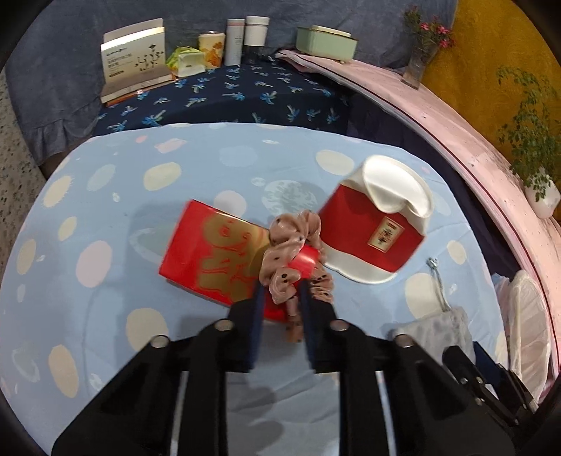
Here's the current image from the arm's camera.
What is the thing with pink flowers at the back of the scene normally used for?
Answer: Holding flowers as decoration
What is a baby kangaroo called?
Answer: A joey
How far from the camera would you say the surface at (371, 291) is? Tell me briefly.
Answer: Maybe 0.158 meters.
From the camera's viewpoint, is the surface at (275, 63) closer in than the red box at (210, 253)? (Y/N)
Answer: N
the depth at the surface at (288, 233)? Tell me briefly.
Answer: 0.121 meters or so.
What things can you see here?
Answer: Red boxes, crumpled brown cloth, spotted tablecloth, plants, jars, black gripper
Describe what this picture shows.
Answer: A black robotic gripper reaches toward a crumpled brown cloth lying by red boxes on a light blue spotted tablecloth, with jars and plants in the background.
